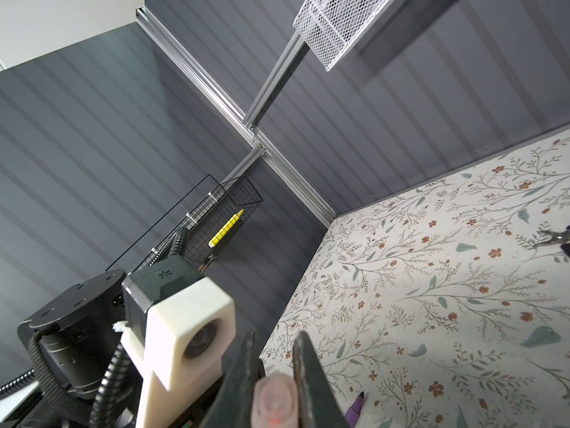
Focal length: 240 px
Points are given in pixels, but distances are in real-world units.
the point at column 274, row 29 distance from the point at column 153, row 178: 49.7cm
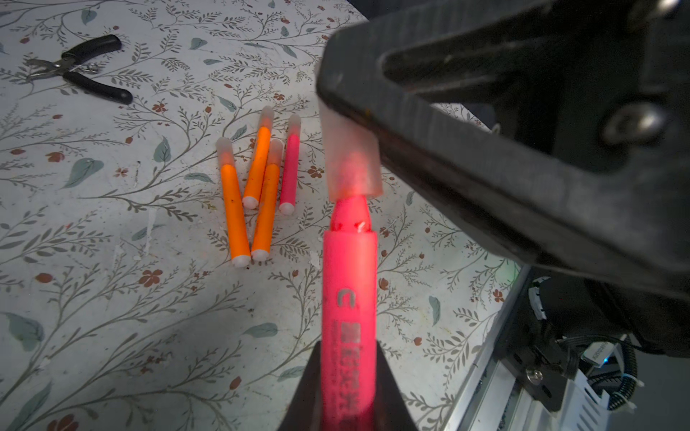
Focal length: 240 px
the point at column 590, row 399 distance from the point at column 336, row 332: 35.5cm
